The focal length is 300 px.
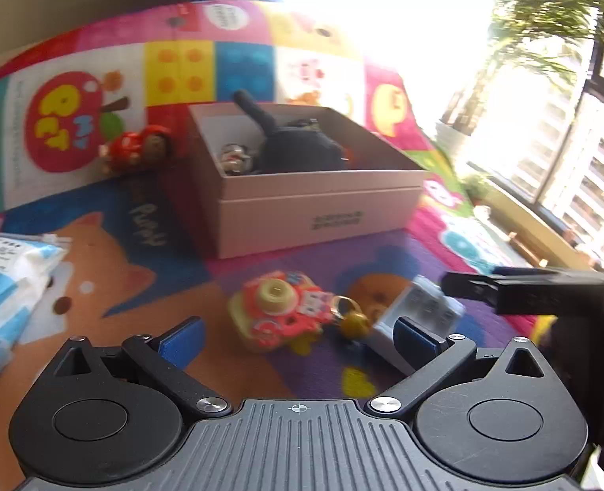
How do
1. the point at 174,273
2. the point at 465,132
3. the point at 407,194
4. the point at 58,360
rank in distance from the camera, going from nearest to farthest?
the point at 58,360 → the point at 174,273 → the point at 407,194 → the point at 465,132

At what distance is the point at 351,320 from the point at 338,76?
466 millimetres

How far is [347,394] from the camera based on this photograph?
15.3 centimetres

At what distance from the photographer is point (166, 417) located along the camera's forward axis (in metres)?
0.05

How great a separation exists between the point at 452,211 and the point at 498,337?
1.174ft

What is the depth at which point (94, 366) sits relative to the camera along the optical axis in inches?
2.60

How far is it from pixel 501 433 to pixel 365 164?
33.1cm

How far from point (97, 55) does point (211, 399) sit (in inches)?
16.41

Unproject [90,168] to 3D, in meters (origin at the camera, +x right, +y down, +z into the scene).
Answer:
(-0.248, -0.091, 0.274)

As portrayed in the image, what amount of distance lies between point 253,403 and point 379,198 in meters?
0.22

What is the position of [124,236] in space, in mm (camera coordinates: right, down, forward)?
(-151, -8, 219)

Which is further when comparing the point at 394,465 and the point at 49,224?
the point at 49,224

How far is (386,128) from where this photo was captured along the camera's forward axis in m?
0.58

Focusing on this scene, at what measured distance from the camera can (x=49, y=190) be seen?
0.24m

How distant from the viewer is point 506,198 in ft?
5.30

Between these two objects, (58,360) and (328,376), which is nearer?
(58,360)

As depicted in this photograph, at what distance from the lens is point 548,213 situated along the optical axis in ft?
4.84

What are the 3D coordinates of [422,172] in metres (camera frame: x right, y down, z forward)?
(0.116, -0.070, 0.262)

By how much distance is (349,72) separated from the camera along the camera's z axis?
0.49 metres

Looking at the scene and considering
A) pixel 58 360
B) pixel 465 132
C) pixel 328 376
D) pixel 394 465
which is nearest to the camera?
pixel 394 465

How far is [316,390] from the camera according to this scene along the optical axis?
15.4 cm

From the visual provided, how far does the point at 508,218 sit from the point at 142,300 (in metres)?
2.12

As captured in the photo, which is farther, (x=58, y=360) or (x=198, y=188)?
(x=198, y=188)
